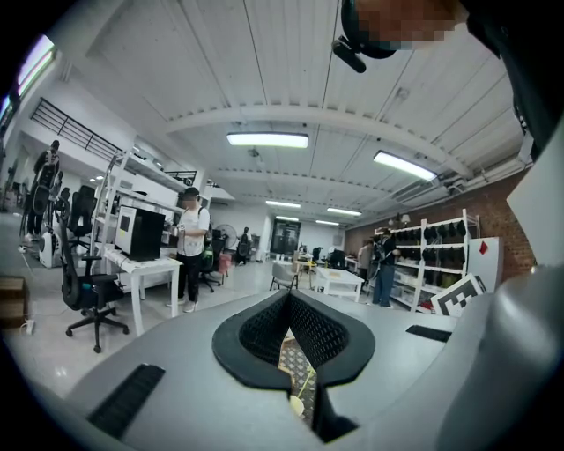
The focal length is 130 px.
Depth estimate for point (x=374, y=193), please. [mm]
Close to 3180 mm.
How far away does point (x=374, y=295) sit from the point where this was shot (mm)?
Roughly 2439 mm from the viewpoint.
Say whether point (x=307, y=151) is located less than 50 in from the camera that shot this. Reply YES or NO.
NO
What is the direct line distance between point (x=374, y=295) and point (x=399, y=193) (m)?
roughly 2.562 m
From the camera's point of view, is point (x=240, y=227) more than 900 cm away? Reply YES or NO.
NO
